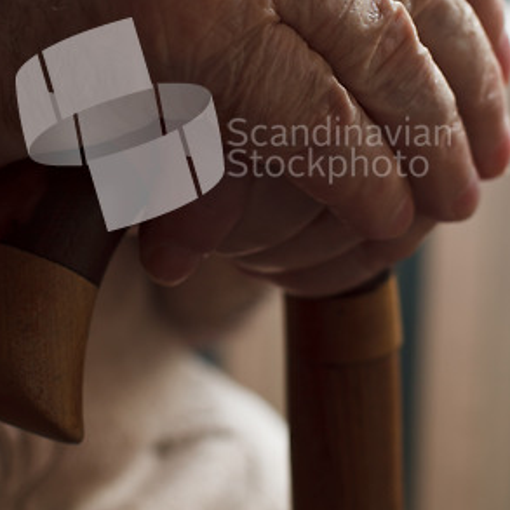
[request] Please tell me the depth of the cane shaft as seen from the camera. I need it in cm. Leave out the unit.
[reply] 31.2
